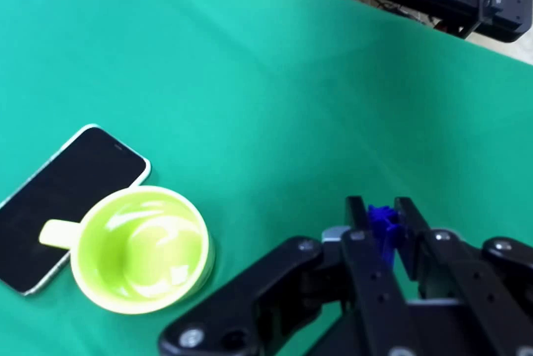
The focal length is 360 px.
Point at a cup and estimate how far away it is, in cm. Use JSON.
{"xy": [139, 245], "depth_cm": 32.4}
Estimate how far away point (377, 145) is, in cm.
41.2
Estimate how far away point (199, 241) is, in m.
0.334
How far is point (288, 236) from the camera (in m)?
0.360
